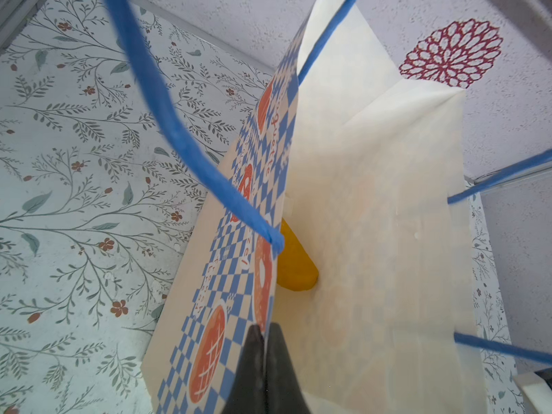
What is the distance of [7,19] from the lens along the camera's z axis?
31.5 centimetres

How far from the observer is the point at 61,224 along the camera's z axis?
272 millimetres

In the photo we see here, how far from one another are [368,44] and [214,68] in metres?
0.357

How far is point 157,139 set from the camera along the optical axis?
352 mm

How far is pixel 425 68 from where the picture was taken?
0.501 metres

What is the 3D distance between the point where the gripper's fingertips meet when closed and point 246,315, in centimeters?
1.2

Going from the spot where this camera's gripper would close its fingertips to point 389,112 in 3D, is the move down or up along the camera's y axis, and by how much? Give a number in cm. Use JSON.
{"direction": "up", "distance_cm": 13.0}

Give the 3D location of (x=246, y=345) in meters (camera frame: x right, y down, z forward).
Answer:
(-0.010, 0.043, 0.076)

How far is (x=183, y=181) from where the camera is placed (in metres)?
0.352

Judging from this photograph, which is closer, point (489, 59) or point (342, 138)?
point (342, 138)

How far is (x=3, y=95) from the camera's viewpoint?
0.918 feet

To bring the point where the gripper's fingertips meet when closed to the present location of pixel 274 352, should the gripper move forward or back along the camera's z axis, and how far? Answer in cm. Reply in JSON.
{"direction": "back", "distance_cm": 2.2}

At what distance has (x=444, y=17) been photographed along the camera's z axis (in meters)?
0.418

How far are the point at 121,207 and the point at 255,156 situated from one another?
25.8 cm

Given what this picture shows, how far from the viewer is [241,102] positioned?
0.443 meters

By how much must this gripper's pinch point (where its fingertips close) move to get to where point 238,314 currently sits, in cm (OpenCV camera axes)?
(-1.3, -0.4, 1.2)

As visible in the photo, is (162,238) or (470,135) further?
(470,135)

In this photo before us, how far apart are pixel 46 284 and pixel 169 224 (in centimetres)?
14.3

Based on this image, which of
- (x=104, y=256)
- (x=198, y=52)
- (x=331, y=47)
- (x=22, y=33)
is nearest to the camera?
(x=331, y=47)

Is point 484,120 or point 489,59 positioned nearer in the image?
point 489,59

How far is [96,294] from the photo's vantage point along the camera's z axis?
10.62 inches

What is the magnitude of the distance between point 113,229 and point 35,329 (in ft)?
0.396

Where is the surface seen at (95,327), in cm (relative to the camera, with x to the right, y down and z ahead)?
(-21.1, 13.1, 26.1)

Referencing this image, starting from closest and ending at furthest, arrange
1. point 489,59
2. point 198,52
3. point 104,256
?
point 104,256 < point 198,52 < point 489,59

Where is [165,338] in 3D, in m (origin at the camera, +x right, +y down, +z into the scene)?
(-0.102, 0.113, 0.209)

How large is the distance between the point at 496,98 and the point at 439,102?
502mm

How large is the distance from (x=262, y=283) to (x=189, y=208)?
283 millimetres
